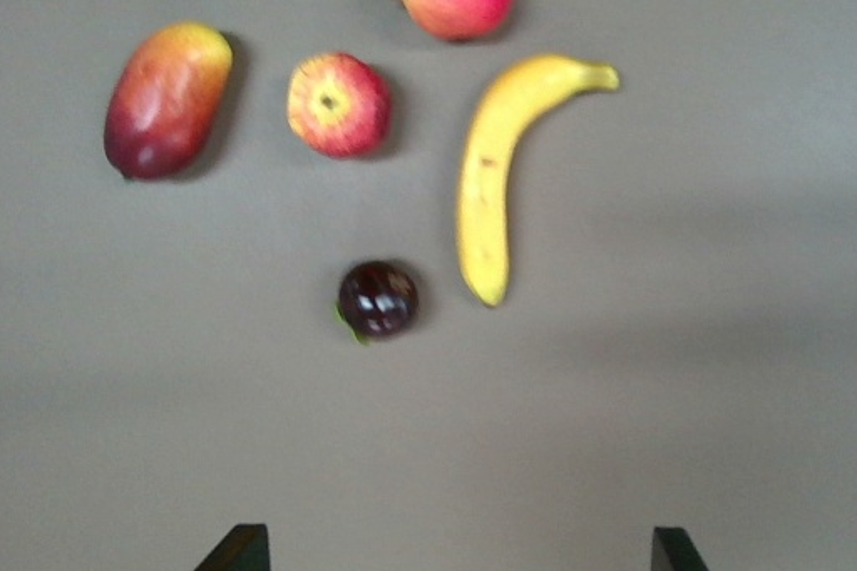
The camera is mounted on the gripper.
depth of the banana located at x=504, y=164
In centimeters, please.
~46 cm
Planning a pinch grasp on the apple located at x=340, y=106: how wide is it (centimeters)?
~7 cm
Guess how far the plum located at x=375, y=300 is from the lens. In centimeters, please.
~47 cm
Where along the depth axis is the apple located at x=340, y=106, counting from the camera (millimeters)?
~428 mm
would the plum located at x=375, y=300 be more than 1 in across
yes
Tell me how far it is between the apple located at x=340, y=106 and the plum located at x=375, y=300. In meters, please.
~0.13 m
